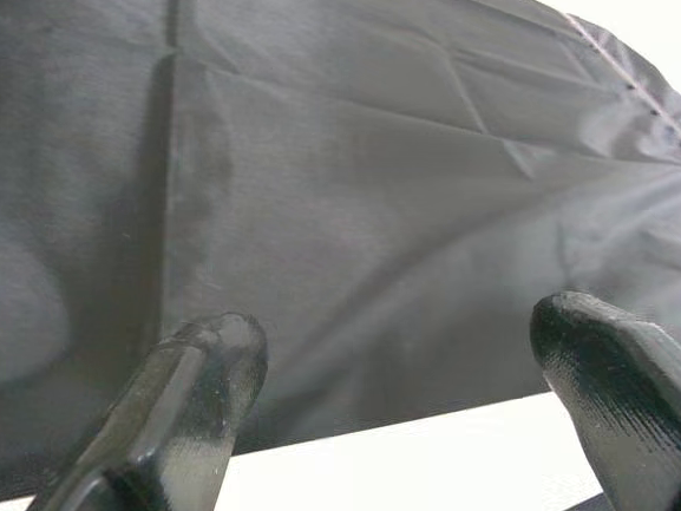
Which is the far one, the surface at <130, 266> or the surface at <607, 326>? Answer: surface at <130, 266>
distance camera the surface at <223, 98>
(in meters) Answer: 0.283
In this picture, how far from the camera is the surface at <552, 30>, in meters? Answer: 0.616
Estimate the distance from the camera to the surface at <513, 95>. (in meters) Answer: 0.443
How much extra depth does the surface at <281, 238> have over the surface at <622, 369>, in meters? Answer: 0.167
